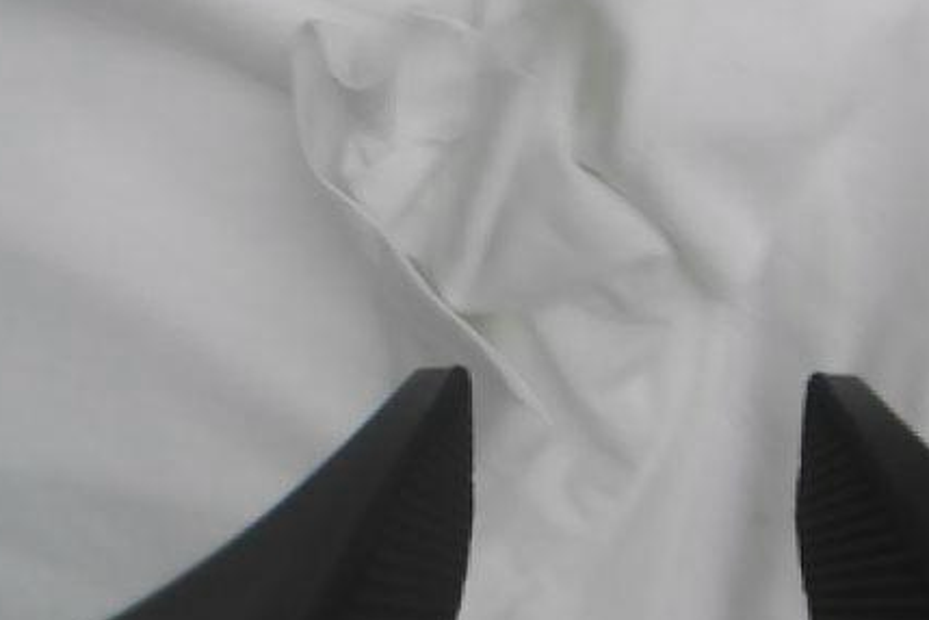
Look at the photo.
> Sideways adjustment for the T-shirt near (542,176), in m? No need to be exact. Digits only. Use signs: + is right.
-0.02
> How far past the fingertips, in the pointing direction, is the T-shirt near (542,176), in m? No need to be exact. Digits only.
0.13
